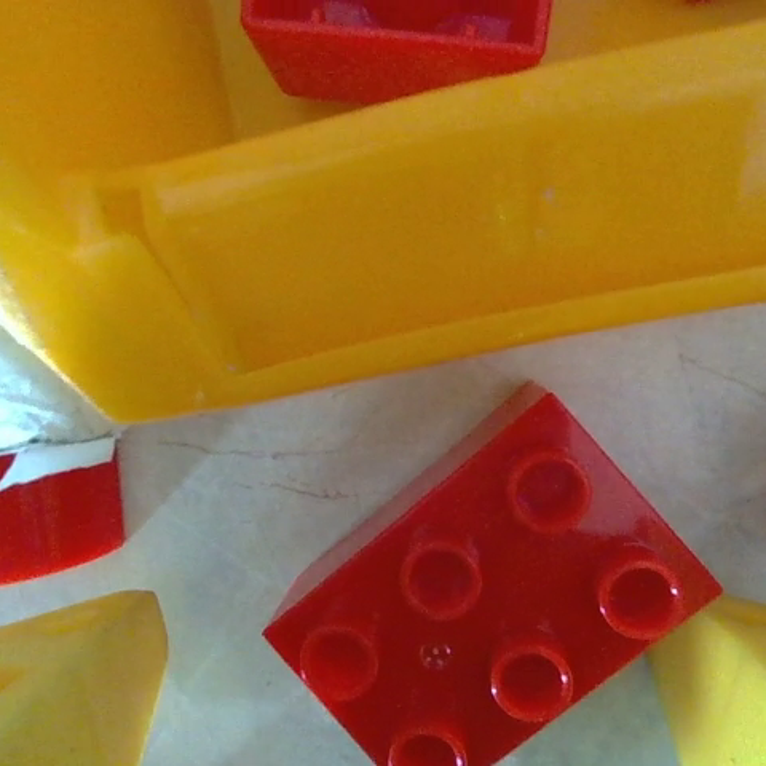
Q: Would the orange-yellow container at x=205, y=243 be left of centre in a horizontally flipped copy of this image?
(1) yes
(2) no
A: (2) no
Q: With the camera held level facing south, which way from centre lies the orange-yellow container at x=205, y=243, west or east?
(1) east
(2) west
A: (1) east
